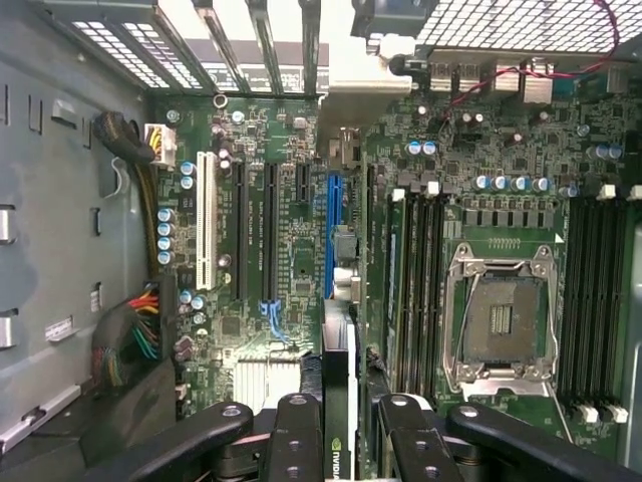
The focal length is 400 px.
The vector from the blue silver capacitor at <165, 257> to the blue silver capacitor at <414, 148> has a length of 7in.
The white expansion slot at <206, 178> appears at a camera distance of 10in.
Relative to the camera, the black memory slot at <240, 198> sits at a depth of 10in.
